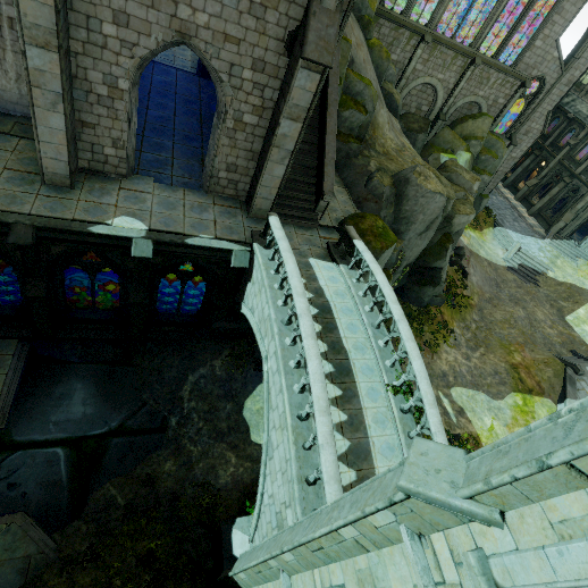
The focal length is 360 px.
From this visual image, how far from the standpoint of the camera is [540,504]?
124 inches

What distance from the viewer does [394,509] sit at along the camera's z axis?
4449mm

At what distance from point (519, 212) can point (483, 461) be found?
4212 cm

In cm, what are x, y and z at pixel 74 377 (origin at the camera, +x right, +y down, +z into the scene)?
(-856, 322, 1473)

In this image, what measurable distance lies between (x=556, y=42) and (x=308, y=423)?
3513cm

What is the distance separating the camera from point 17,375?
45.7 ft

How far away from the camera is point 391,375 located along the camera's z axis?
10.6 metres

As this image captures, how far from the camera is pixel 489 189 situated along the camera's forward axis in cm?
3775

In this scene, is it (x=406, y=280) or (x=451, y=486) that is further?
(x=406, y=280)

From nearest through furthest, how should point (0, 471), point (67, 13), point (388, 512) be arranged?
point (388, 512) < point (67, 13) < point (0, 471)

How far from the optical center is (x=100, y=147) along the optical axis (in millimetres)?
12070

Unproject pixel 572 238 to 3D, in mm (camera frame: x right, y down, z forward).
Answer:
(28818, -5745, 36178)

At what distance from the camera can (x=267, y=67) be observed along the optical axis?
1096 centimetres

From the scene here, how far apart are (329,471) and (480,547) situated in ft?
13.6

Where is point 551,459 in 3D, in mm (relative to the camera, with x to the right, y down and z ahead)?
(2049, 1306, 2867)

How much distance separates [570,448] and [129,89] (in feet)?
42.5

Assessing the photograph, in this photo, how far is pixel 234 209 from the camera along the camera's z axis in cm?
1420

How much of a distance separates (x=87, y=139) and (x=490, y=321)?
26.6 metres

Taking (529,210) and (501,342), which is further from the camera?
(529,210)

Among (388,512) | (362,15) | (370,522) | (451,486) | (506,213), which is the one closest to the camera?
(451,486)

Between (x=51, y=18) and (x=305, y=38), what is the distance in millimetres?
6116

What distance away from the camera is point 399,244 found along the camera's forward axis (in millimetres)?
17994

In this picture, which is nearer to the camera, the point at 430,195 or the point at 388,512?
the point at 388,512
